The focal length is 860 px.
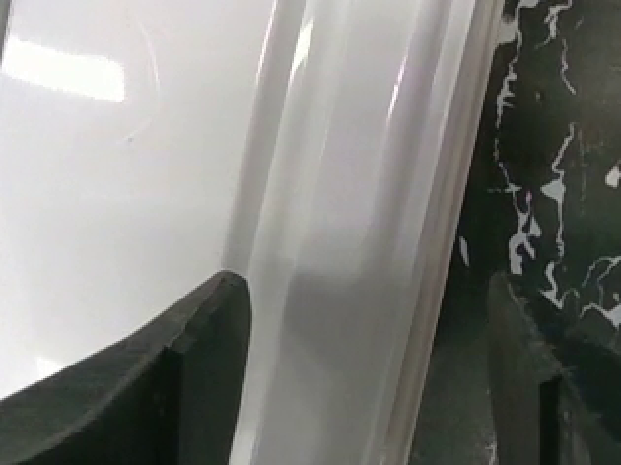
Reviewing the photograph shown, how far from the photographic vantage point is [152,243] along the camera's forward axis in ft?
0.56

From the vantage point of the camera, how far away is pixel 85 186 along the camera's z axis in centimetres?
17.5

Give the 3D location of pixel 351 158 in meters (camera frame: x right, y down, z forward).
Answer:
(0.008, -0.013, 0.151)

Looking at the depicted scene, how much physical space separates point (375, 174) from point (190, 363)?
54mm

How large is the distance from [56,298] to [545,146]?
0.18 m

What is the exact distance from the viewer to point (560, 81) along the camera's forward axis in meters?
0.29

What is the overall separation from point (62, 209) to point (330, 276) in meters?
0.06

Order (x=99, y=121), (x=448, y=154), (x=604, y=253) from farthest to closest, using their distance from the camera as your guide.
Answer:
(x=604, y=253)
(x=99, y=121)
(x=448, y=154)

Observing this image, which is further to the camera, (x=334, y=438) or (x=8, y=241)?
(x=8, y=241)

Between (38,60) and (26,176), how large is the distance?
24mm

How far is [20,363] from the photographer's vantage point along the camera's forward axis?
0.607 feet

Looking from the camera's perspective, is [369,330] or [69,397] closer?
[69,397]

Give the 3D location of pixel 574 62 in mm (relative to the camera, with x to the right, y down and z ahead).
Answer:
(93, -60, 290)

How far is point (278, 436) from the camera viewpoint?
16.0cm

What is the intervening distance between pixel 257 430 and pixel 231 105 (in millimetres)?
60

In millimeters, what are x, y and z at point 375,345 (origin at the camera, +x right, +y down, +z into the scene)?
(12, 20, 153)

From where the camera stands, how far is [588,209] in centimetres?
29.3

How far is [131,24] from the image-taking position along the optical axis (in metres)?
0.17

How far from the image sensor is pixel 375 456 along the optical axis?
157 millimetres

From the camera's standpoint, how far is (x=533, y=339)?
10.5 centimetres

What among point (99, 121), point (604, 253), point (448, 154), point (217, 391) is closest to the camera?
point (217, 391)

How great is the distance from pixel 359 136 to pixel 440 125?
0.047ft

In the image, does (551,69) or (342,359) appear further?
(551,69)
